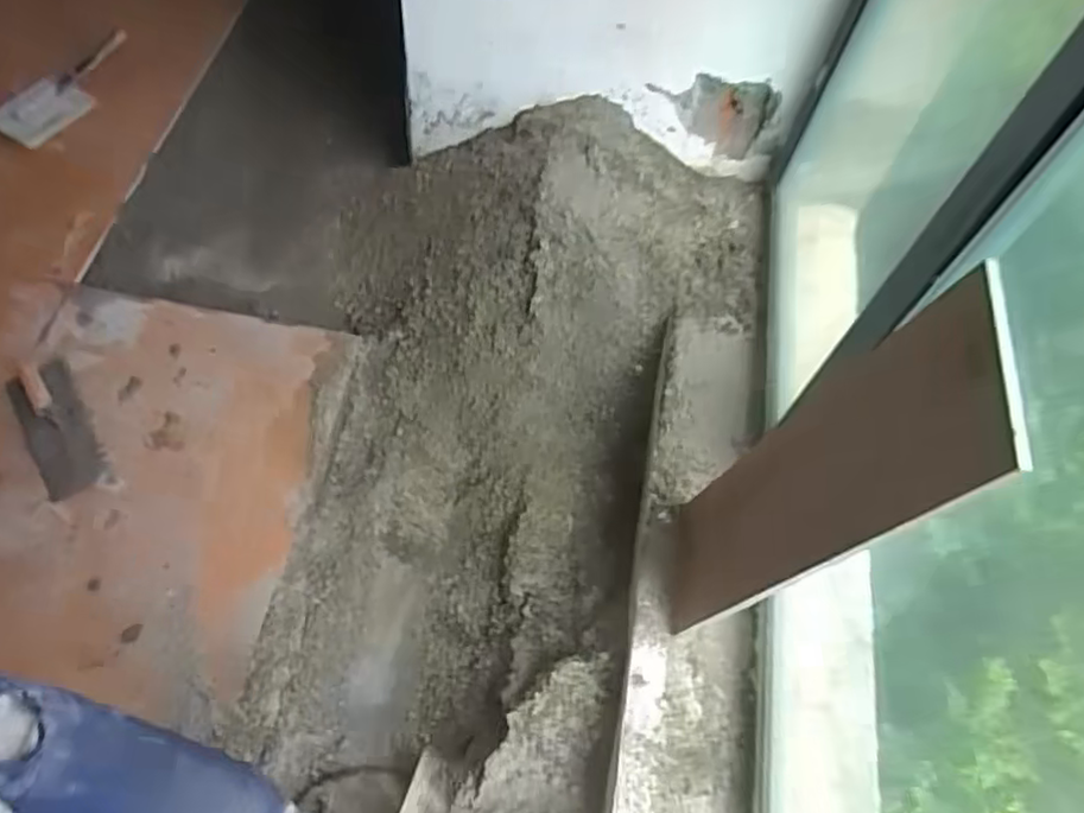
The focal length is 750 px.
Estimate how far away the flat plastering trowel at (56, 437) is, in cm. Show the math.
Edge pixels: (28, 368), (79, 494)
Physical size ≈ 24.1 cm
Size in the image = sqrt((79 - 28)^2 + (494 - 368)^2) = 136 px
Distance = focal length * physical size / size in the image = 750 * 24.1 / 136 = 132.9 cm
